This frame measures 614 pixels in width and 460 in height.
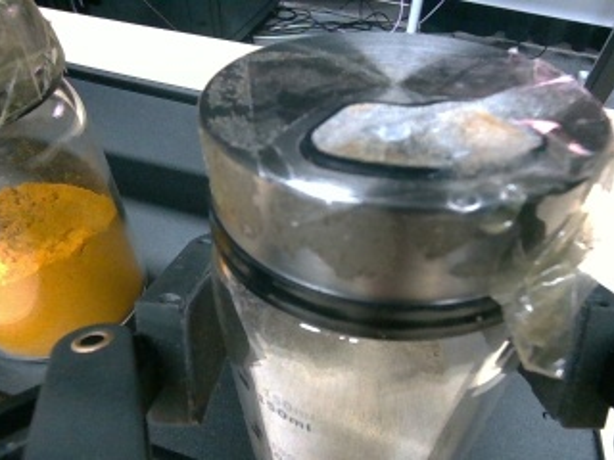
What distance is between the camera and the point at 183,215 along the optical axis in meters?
0.199

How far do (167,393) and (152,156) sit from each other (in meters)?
0.182

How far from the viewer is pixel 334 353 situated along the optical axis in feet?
0.194

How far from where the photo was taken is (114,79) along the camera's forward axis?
27.9cm

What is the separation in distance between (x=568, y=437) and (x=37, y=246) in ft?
0.566

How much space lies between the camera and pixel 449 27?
5.665 ft

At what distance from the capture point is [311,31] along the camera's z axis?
1.815 meters

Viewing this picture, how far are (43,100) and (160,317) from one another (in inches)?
2.65

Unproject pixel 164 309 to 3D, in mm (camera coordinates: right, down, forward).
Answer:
(-23, 13, 70)

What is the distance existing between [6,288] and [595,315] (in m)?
0.144

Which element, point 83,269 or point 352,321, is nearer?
point 352,321

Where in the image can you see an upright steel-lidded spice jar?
(400,221)

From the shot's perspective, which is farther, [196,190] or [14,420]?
[196,190]

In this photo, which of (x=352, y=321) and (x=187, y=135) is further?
(x=187, y=135)

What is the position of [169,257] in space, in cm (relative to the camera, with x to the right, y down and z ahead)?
(-5.8, 1.2, 18.1)

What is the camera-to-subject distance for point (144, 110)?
0.262m

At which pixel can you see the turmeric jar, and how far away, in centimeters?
(25, 230), 11.4 centimeters

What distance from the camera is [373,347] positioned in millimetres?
57

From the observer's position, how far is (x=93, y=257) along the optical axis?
134 mm
